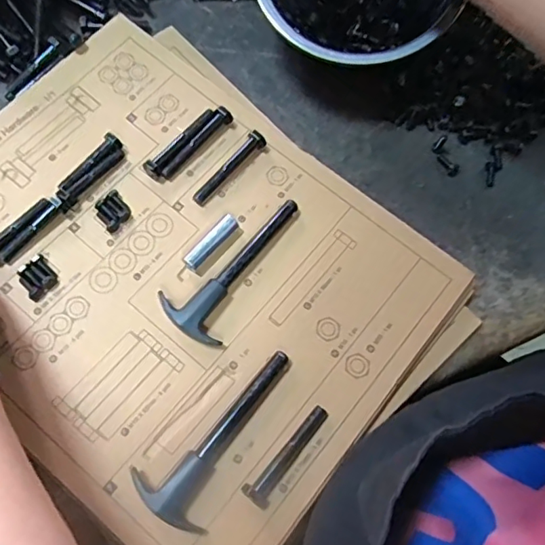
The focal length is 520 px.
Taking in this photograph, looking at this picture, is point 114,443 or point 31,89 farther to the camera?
point 31,89

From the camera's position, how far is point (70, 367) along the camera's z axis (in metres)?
0.36

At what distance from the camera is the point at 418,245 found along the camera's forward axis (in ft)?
1.33

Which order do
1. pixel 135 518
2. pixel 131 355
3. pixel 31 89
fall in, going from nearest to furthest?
1. pixel 135 518
2. pixel 131 355
3. pixel 31 89

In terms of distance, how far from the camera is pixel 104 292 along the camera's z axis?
15.04 inches

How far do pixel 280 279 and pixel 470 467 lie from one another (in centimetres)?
19.7

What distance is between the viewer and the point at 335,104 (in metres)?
0.47

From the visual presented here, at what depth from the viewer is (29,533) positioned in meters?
0.24

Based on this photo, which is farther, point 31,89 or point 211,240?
point 31,89

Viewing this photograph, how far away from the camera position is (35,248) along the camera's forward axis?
0.39 metres

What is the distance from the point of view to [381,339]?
0.38m

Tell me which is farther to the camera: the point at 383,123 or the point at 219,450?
the point at 383,123

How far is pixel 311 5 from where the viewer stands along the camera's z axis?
0.45 m

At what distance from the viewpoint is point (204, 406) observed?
361 millimetres

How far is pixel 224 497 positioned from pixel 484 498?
0.18 metres

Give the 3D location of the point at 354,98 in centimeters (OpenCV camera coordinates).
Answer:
(7.4, -15.7, 46.6)

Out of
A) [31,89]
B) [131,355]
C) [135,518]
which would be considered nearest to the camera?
[135,518]

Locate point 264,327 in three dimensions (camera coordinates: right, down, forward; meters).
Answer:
(-0.006, 0.040, 0.380)

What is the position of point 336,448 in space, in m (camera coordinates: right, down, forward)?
(0.044, 0.121, 0.354)

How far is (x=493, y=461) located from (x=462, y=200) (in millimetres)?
261

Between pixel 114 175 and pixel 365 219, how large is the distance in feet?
0.67

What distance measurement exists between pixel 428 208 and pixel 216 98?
0.20 metres

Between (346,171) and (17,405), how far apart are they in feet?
1.03
